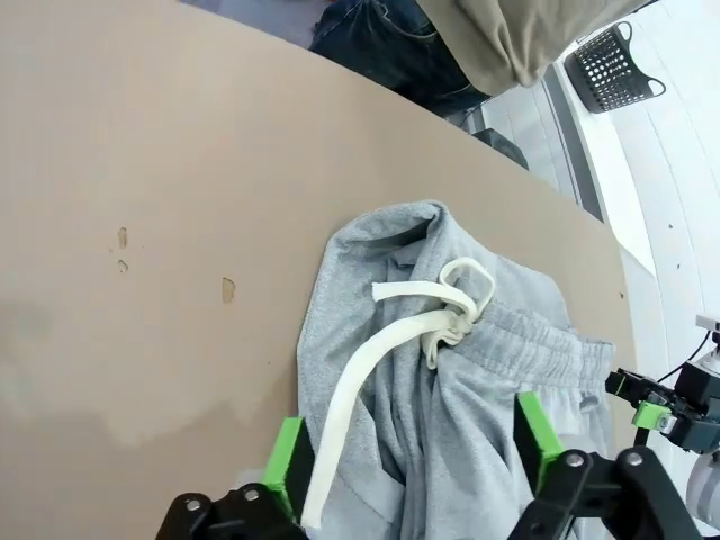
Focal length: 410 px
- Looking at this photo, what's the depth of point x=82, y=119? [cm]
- 14.7 cm
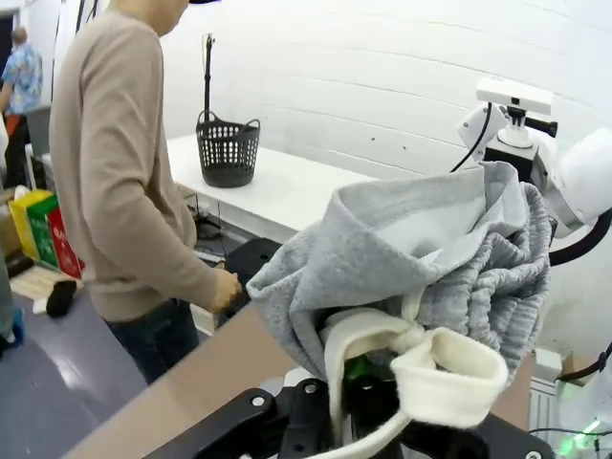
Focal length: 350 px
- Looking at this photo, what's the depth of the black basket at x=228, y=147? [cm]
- 119.7 cm
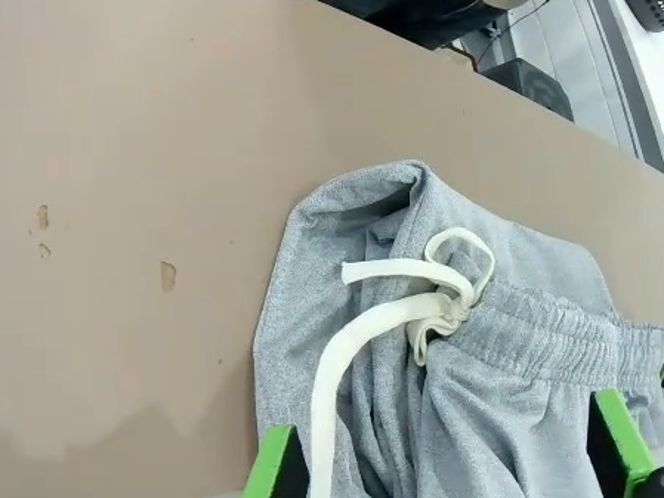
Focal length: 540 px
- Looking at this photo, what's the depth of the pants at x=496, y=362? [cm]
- 24.0 cm
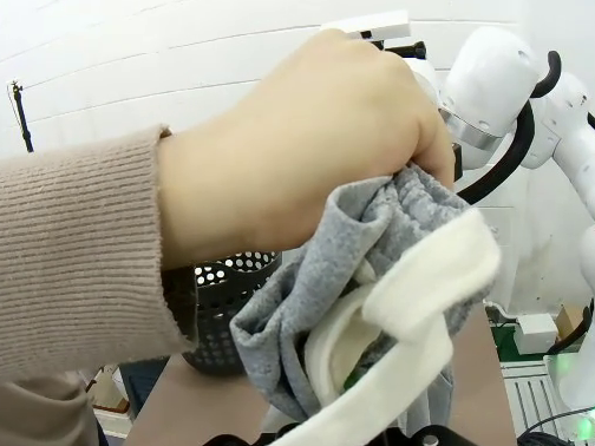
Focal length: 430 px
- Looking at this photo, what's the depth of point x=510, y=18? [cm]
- 131.3 cm
